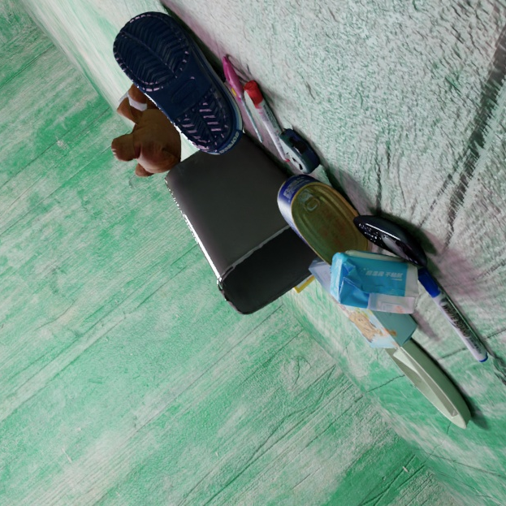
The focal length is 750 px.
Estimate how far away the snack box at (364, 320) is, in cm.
113.6
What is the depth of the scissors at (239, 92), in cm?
91.8
